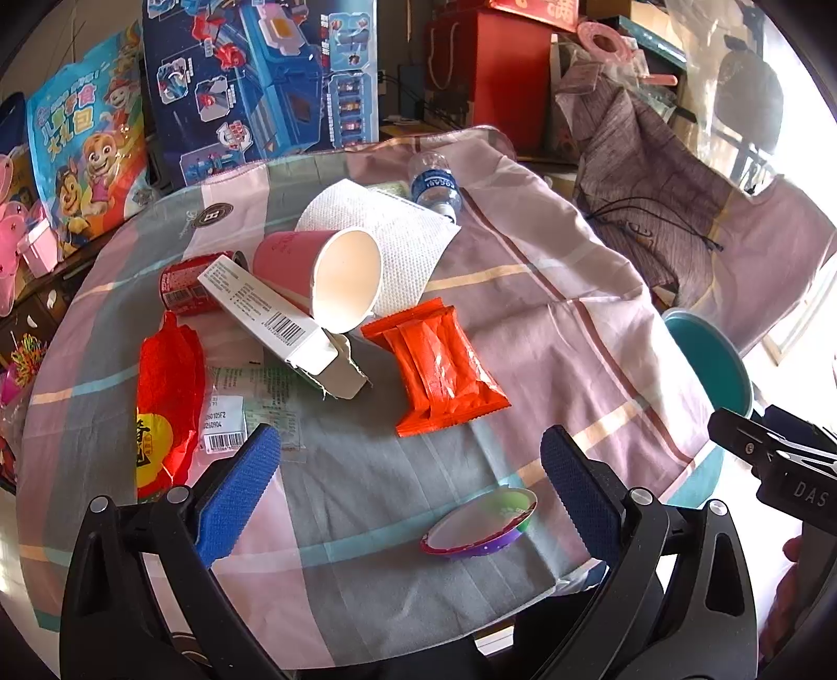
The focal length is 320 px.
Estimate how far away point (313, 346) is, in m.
0.184
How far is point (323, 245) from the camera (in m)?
0.185
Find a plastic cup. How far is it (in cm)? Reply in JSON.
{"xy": [338, 282], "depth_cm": 24.3}
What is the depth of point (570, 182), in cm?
68.9
